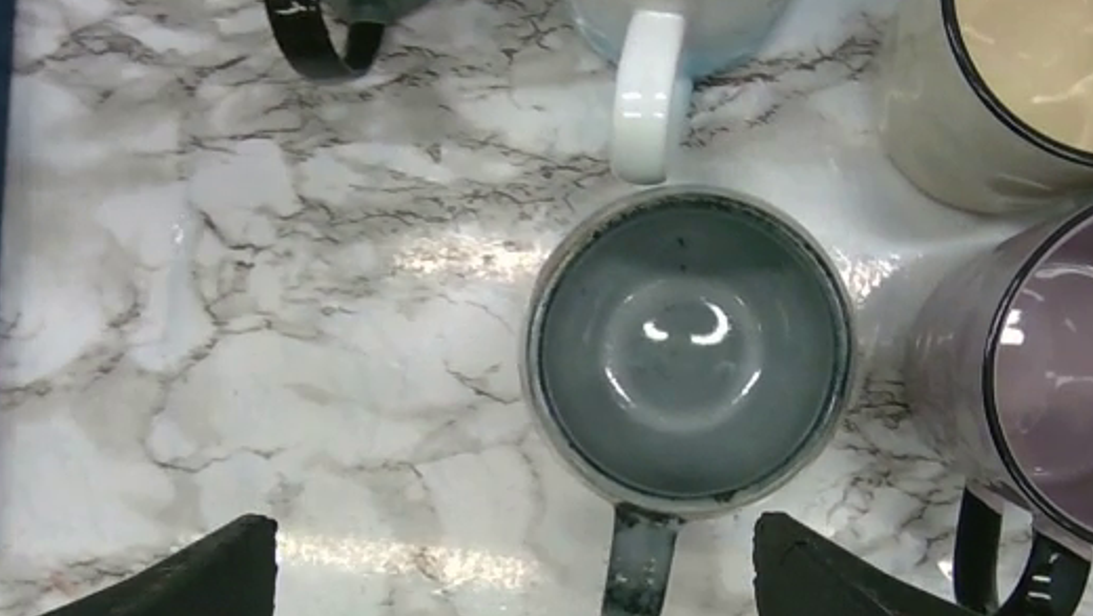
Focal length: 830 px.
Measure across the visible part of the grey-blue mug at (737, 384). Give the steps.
True span ~ 7.7 cm
Edges: (551, 441), (854, 349)
Span in pixels = sqrt((854 - 551)**2 + (441 - 349)**2) = 317 px
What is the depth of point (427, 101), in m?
0.295
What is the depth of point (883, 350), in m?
0.280
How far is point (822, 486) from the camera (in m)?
0.287
